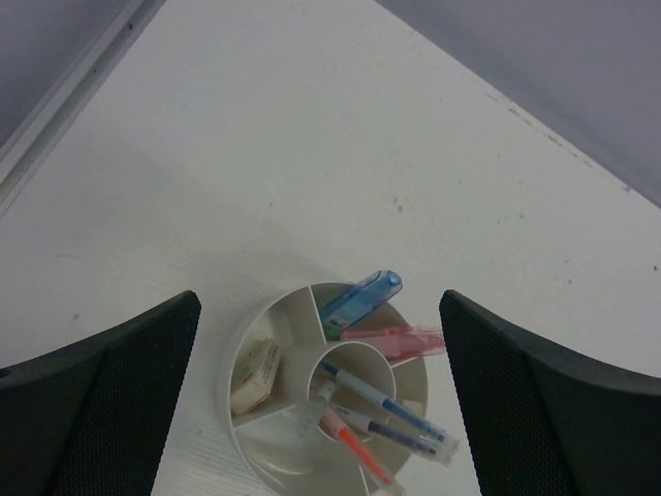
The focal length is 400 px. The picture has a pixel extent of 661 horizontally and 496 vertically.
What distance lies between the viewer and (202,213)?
35.8 centimetres

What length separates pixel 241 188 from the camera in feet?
1.238

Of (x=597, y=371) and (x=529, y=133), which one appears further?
(x=529, y=133)

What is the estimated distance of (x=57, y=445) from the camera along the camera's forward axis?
0.251ft

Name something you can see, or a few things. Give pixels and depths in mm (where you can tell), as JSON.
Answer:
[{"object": "blue marker", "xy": [363, 298], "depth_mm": 289}, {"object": "round white container", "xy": [233, 362]}, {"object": "pale green marker", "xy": [315, 409], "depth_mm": 244}, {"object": "pink marker", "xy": [395, 338], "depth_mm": 303}, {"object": "orange pen", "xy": [355, 450], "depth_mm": 234}, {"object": "tan eraser", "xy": [255, 370], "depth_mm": 269}]

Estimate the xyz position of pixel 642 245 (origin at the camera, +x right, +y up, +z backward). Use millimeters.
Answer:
(459, 9, -597)

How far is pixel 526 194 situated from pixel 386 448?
1.255 feet

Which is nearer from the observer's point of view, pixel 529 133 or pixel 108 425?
pixel 108 425

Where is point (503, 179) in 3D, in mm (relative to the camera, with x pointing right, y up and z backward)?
(213, 92, -514)

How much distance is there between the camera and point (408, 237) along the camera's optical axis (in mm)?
437

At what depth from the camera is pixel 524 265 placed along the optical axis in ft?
1.622

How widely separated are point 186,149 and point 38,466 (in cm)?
33.2

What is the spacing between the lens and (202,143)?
0.373m

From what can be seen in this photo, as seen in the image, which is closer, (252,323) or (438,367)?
(252,323)

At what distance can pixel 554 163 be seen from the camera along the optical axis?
1.832ft

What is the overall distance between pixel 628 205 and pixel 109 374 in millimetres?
720

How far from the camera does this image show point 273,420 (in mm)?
330

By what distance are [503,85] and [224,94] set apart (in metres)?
0.392
